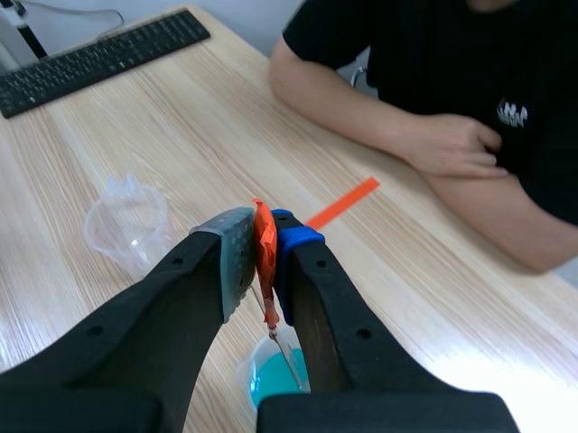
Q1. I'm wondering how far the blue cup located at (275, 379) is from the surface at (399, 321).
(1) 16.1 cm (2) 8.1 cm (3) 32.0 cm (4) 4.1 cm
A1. 1

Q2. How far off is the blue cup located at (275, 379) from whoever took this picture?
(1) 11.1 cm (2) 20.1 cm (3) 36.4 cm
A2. 3

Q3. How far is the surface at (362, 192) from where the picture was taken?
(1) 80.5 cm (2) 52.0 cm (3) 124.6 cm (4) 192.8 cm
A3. 2

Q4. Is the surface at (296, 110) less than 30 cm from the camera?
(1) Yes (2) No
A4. 2

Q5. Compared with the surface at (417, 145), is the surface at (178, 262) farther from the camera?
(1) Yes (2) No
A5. 2

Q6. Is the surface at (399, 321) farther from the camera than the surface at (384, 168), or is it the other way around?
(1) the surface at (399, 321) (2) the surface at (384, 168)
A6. 2

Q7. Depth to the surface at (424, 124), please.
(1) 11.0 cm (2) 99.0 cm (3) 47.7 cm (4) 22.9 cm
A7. 3

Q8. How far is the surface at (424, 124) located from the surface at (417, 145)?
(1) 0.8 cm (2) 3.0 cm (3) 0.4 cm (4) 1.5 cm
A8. 2

